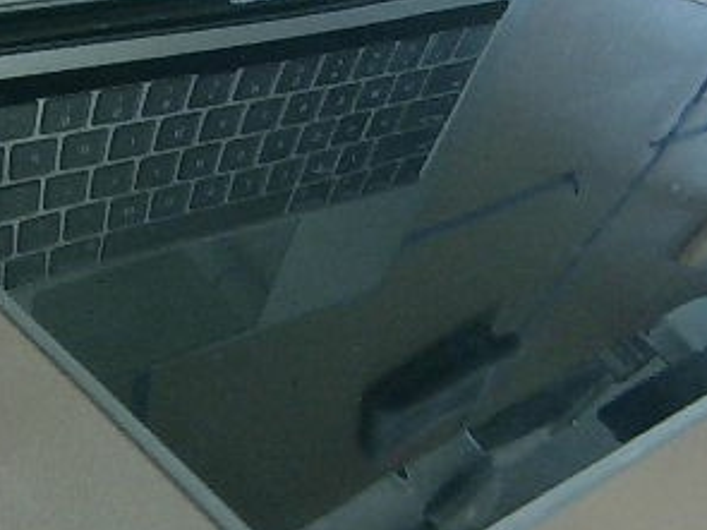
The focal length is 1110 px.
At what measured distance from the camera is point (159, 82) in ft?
0.927

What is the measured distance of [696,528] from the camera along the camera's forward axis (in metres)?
0.593

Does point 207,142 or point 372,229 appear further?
point 207,142

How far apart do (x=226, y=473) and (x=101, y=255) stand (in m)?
0.062

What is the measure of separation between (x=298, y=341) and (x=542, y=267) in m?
0.059

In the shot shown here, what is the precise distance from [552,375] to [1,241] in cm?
10.1

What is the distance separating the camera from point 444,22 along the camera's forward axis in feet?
1.207

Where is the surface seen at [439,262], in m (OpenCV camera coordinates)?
(0.016, -0.001, 0.217)

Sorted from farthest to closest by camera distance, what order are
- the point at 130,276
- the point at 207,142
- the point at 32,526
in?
the point at 32,526 > the point at 207,142 > the point at 130,276

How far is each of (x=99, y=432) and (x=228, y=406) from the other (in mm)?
183

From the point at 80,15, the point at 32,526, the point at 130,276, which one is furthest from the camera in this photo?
the point at 32,526

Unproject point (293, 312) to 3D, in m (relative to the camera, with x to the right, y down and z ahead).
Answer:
(-0.010, 0.008, 0.193)

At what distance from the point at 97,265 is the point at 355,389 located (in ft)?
0.181

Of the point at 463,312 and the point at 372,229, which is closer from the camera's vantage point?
the point at 463,312

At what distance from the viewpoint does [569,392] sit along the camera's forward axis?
0.596ft

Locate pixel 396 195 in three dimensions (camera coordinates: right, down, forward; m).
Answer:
(0.009, -0.015, 0.242)

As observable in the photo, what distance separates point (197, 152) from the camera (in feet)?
0.806

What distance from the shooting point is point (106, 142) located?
0.246 metres

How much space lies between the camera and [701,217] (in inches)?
9.82

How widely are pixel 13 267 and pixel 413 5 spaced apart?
0.219 metres

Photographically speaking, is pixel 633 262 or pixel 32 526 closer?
pixel 633 262

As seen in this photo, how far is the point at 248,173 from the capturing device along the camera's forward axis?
0.240 m

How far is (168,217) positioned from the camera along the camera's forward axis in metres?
0.218
